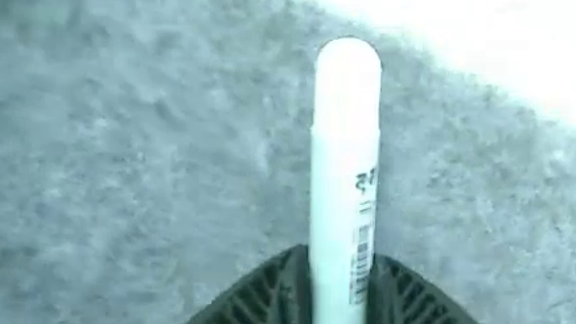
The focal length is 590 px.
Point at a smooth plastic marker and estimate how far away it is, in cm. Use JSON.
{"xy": [346, 119], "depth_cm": 11.0}
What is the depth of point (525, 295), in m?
0.151
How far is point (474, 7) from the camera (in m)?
0.133
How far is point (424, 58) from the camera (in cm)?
13.6
